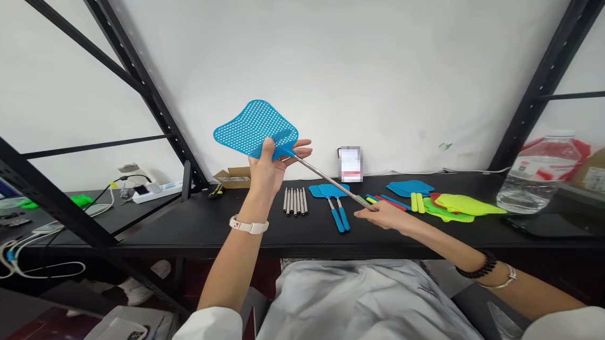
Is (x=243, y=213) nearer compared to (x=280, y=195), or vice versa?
(x=243, y=213)

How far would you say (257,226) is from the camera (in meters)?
0.234

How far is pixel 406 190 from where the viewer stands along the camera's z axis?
51.3 cm

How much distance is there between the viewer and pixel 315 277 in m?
0.410

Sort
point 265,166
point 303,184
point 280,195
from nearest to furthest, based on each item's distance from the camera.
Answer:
point 265,166 < point 280,195 < point 303,184

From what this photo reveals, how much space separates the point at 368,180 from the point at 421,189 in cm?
17.6

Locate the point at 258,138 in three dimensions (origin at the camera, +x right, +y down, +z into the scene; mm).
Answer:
(-65, -62, 257)

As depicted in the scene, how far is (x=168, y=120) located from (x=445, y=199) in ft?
3.037

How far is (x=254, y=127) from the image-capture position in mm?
254

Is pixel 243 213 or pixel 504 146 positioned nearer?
pixel 243 213

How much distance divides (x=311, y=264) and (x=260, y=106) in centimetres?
52.4

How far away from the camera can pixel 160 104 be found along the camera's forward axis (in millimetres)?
593

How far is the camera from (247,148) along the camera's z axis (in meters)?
0.252

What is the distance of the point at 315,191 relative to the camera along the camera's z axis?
563mm

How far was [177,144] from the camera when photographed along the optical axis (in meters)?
0.669

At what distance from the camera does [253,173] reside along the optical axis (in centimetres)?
24.2

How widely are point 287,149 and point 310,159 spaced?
1.293 feet

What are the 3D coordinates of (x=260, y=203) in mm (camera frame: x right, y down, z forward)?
(-61, 65, 245)

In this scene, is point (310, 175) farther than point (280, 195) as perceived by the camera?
Yes

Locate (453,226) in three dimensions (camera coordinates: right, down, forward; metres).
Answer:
(0.322, 0.160, 0.351)

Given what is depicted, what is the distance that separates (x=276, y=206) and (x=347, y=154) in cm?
33.4

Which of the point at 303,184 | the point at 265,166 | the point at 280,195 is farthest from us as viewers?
the point at 303,184

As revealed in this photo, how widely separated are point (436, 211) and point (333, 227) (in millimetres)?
248
